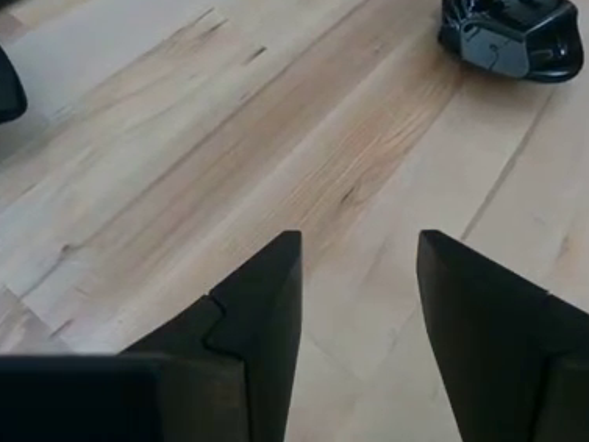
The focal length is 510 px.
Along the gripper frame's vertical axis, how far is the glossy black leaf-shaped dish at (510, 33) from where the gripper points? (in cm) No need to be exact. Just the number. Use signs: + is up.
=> 3
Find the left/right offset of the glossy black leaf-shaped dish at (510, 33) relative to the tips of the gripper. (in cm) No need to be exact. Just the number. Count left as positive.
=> -10
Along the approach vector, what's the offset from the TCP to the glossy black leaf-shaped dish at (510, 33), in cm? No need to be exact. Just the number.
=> 21
